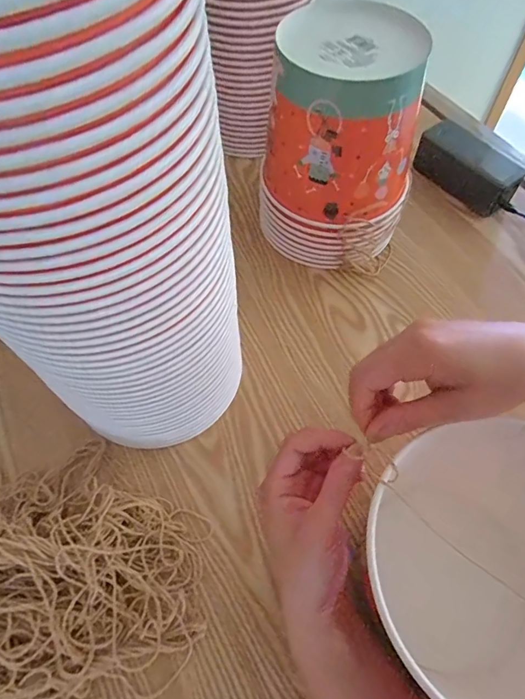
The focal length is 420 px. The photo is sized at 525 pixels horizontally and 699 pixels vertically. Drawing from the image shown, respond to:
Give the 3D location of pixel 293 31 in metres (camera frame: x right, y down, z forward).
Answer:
(0.026, -0.264, 0.357)

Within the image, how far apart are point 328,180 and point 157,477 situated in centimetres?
31.0

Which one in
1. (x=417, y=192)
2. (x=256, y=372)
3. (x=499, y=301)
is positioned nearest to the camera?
(x=256, y=372)

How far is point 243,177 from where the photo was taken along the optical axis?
56.3cm

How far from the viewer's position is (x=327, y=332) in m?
0.448

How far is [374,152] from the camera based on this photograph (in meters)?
0.372

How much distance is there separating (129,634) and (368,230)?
41.0 centimetres

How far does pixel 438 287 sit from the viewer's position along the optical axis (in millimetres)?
478

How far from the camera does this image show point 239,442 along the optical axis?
391 mm

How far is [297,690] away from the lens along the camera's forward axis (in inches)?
11.61

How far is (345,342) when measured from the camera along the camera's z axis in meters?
0.442

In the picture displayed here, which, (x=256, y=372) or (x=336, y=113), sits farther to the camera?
(x=256, y=372)

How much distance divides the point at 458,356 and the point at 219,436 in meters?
0.230

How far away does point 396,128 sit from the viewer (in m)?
0.361

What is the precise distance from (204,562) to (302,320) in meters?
0.250

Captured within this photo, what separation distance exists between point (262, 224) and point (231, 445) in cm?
27.2

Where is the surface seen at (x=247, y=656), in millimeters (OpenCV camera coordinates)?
(-11, 226, 308)

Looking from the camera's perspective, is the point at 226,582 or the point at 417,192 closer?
the point at 226,582

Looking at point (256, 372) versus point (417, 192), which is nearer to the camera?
point (256, 372)

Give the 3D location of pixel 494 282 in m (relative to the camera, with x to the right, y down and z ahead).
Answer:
(0.267, -0.077, 0.479)

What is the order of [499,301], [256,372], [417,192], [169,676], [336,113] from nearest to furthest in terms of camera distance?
[169,676] → [336,113] → [256,372] → [499,301] → [417,192]

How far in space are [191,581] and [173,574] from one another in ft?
0.049

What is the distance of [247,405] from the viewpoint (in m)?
0.406
